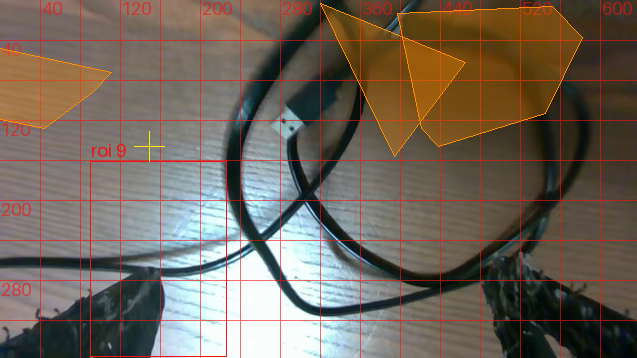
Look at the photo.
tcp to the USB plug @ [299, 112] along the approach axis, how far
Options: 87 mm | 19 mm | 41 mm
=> 87 mm
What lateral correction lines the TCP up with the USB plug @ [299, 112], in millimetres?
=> Left by 8 mm
